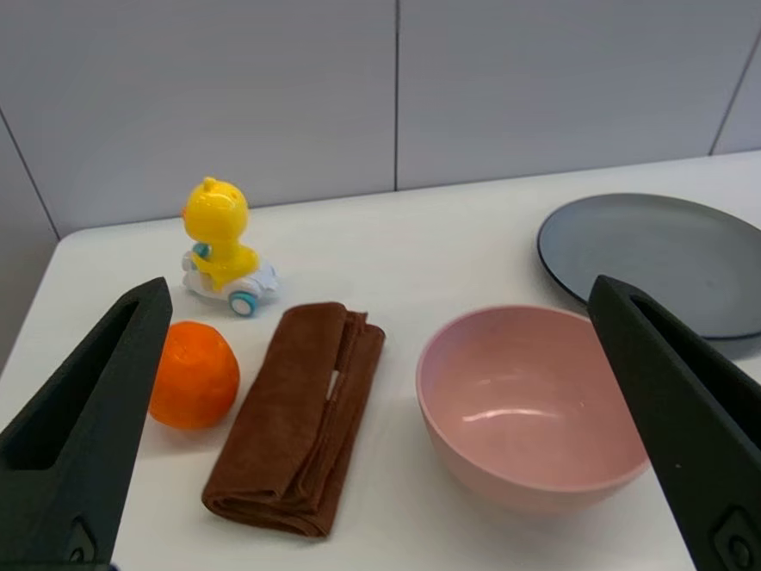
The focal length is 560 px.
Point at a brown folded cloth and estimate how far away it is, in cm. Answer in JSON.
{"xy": [293, 422], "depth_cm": 37.8}
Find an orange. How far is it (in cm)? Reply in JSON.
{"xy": [194, 376], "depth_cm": 38.0}
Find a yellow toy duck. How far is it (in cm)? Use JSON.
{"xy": [220, 246], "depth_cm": 48.2}
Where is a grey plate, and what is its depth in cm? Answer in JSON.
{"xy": [673, 257], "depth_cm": 52.8}
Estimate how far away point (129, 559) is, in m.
0.35
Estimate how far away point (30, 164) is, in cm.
59.1
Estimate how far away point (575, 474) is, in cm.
35.6
